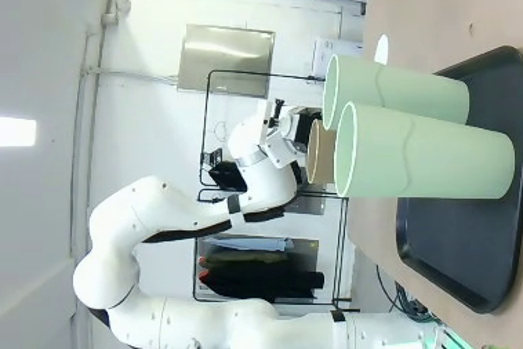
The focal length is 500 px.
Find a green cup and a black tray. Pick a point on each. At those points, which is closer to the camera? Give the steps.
Green cup: at (392, 153), depth ~ 41.6 cm
Black tray: at (460, 243), depth ~ 56.0 cm
Comparison: 41.6 < 56.0
Closer to the camera: green cup
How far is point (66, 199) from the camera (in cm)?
366.1
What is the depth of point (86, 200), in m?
3.974
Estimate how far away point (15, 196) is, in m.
2.760
